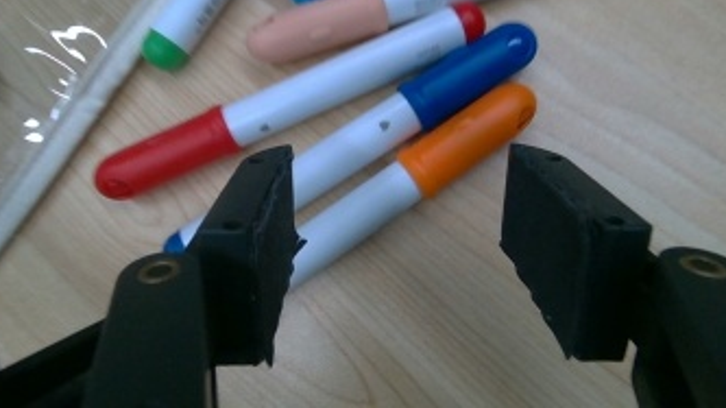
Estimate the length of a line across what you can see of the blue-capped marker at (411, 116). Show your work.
True span: about 1.4 cm
Opposite edges: (397, 94), (421, 131)
Span in pixels = sqrt((421 - 397)^2 + (131 - 94)^2) = 44 px
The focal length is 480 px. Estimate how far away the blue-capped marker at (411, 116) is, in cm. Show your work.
Distance = focal length * true span / span in pixels = 480 * 1.4 / 44 = 15.3 cm
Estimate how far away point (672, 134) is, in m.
0.154
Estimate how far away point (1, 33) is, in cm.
17.7
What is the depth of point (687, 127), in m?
0.154
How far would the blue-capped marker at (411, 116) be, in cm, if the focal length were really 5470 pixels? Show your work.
Distance = focal length * true span / span in pixels = 5470 * 1.4 / 44 = 174.0 cm
